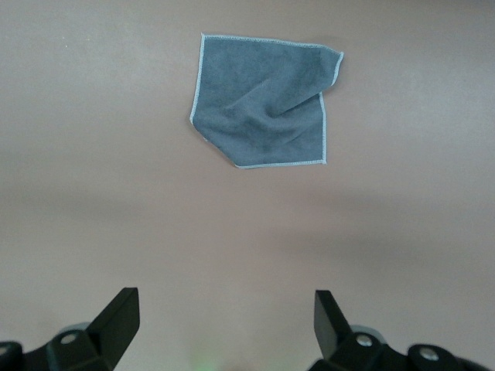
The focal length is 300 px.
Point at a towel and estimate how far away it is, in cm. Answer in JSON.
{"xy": [258, 106], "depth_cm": 51.9}
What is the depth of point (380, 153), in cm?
54.0
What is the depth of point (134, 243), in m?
0.58
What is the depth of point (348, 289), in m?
0.60
